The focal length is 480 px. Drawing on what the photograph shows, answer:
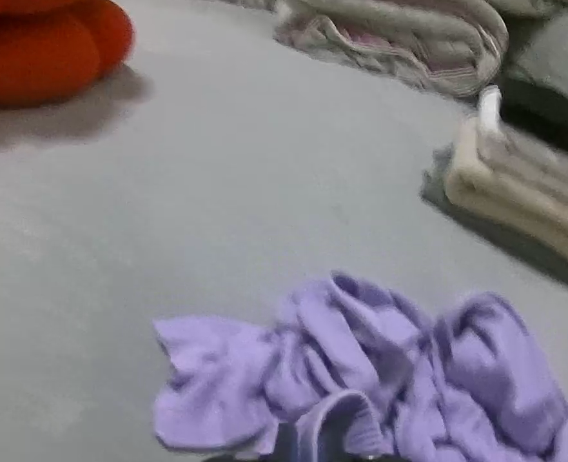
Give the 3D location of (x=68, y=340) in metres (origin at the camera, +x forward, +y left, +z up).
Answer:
(0.221, 0.108, -0.051)

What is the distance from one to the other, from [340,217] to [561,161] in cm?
22.1

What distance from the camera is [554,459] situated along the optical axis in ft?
0.652

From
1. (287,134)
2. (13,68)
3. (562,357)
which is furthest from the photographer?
(287,134)

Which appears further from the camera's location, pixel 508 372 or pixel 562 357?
pixel 562 357

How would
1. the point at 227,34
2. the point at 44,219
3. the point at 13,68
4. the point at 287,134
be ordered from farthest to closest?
the point at 227,34 → the point at 287,134 → the point at 13,68 → the point at 44,219

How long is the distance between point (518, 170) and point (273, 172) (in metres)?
0.236

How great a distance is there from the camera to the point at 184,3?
121.9 centimetres

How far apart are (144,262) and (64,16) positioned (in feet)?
1.041

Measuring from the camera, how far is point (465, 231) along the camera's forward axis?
1.528 ft

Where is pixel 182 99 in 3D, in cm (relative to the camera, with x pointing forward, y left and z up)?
(54.2, 11.7, 15.6)

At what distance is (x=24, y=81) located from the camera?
0.409 meters

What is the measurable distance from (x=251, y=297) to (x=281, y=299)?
0.74 inches

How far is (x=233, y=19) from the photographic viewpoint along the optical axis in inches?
44.99

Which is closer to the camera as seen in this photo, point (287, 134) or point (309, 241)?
point (309, 241)

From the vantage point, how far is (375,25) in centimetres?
98.2

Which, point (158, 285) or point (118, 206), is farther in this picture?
point (118, 206)

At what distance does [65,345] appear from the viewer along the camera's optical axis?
217 mm

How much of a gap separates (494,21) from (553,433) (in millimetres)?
1042

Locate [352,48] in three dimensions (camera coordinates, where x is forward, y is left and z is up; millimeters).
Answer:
(983, -140, 396)

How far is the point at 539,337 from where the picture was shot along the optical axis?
0.345m

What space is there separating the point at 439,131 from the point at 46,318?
0.685 metres

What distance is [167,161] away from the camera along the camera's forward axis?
15.90 inches
